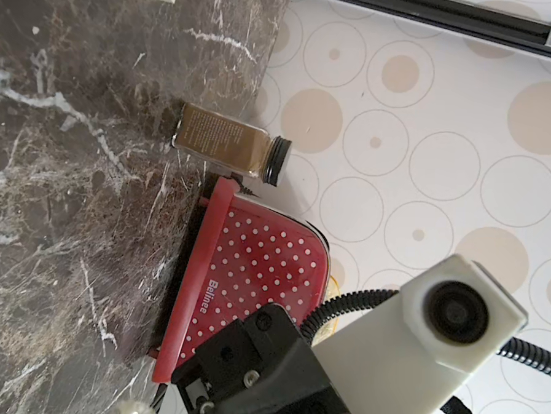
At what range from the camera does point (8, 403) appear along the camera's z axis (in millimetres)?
254

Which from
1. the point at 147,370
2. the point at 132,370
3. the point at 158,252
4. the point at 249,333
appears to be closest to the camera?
the point at 249,333

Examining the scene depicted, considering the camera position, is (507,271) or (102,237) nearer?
(102,237)

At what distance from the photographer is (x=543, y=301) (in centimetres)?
71.5

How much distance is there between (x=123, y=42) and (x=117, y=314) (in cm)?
25.1

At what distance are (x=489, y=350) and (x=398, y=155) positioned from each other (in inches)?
23.42

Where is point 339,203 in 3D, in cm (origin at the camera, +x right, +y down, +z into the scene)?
(10.3, -0.6, 73.9)

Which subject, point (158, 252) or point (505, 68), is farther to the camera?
point (505, 68)

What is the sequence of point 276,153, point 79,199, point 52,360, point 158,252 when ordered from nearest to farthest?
point 79,199 → point 52,360 → point 276,153 → point 158,252

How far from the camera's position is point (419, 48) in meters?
0.729

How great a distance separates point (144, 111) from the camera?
0.307 metres

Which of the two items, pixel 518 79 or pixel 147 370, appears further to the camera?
pixel 518 79

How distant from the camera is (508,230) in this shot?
71.7 cm

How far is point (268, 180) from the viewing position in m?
0.379

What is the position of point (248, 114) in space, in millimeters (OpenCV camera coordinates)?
(-48, -139, 665)

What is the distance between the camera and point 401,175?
2.397 ft

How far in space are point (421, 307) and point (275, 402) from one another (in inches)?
2.91

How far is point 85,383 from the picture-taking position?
37.2 centimetres

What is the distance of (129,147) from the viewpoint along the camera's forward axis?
0.303 m

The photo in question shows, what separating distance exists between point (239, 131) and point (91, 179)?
5.78 inches

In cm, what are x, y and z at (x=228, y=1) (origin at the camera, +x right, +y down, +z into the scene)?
(-4.9, -19.1, 40.5)

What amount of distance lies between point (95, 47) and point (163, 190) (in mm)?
192

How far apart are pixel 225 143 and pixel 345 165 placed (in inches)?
15.78
